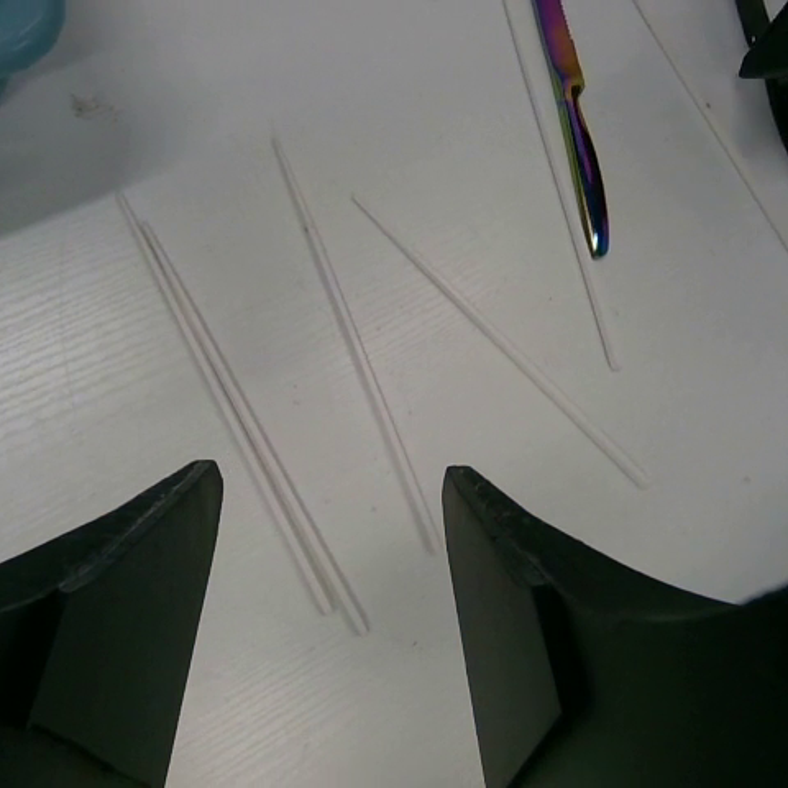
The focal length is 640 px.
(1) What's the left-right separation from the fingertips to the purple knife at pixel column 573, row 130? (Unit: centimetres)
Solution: right 13.1 cm
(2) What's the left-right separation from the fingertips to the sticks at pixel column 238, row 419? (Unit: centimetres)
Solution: left 5.3 cm
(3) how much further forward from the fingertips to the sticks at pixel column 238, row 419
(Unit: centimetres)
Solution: around 11.4 cm
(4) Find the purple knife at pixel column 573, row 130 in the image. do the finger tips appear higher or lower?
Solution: lower
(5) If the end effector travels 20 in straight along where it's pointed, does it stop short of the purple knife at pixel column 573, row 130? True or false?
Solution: false
